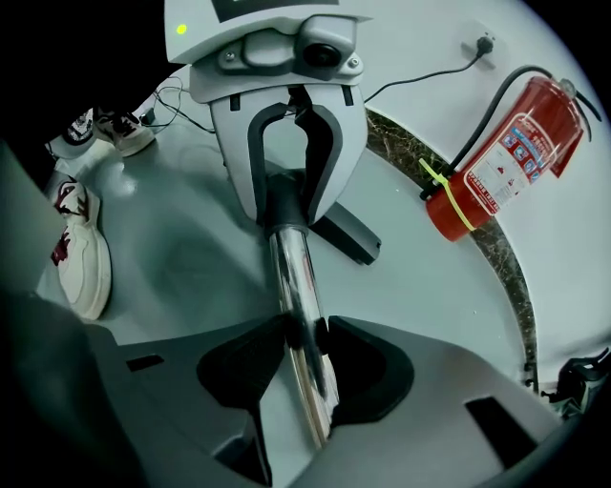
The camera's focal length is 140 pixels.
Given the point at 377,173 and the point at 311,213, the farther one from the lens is the point at 377,173.
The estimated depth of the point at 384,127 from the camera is 286 mm.
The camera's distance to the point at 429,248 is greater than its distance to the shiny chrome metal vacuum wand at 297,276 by 132 mm.
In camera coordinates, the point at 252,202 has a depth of 106 mm.
